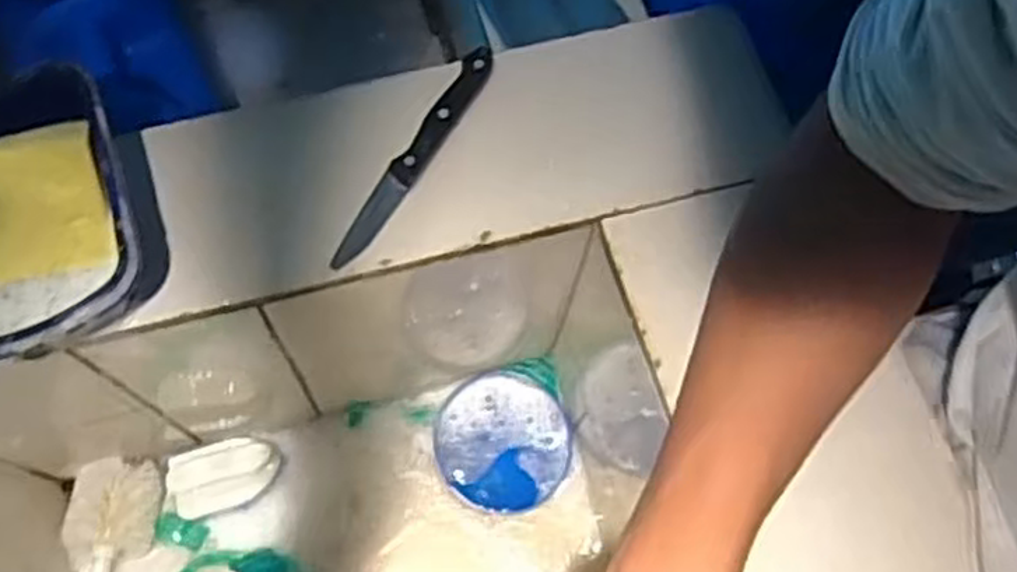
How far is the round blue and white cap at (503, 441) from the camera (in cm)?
85.6
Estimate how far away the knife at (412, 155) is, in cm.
60.6
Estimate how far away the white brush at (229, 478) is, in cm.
84.1
